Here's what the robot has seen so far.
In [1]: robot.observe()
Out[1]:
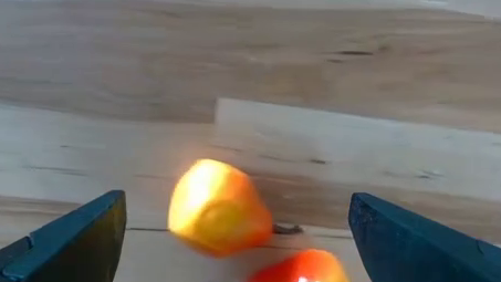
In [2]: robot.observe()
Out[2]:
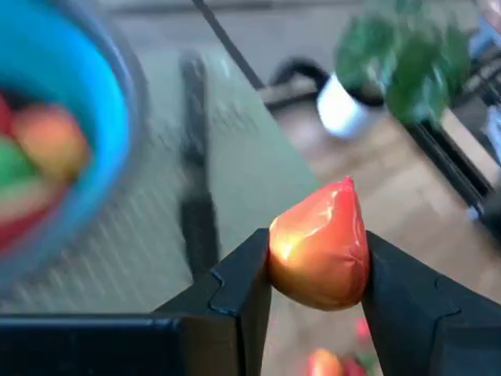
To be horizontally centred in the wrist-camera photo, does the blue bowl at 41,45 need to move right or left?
right
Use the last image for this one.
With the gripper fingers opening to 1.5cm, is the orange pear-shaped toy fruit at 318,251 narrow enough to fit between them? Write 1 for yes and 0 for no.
0
